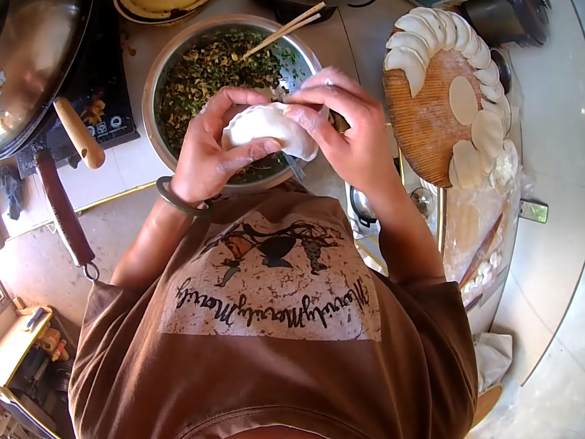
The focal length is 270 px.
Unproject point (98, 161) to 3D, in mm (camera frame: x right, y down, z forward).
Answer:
(-172, -52, 186)

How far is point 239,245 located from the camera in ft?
0.860

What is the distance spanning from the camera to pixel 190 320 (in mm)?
183

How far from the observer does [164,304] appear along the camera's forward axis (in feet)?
0.641

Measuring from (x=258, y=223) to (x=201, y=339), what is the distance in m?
0.165

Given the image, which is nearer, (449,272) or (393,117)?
(393,117)

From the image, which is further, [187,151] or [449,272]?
[449,272]

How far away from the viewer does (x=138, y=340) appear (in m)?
0.176

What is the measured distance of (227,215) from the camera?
13.81 inches

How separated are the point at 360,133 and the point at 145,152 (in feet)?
1.435

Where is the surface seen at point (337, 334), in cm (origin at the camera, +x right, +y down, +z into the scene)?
(3.7, 9.0, 19.3)

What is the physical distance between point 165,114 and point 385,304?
16.91 inches

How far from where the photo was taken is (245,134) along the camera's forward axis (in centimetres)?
23.7

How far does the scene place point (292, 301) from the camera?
0.678 ft

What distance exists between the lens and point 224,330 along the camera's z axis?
184mm

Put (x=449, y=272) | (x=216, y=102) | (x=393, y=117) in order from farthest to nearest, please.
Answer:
(x=449, y=272), (x=393, y=117), (x=216, y=102)

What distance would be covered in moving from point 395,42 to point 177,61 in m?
0.388

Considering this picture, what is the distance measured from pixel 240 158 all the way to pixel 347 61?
0.447 meters

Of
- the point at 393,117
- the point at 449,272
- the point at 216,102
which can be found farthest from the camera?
the point at 449,272

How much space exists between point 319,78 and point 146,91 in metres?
0.294

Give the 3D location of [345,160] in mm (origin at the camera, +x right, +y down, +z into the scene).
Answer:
(48, -52, 230)

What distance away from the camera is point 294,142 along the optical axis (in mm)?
244
